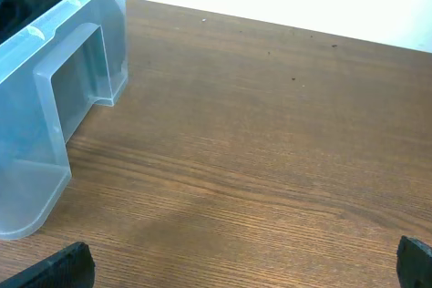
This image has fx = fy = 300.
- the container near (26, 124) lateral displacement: Left 14.1 cm.
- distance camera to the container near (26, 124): 19.9 cm.
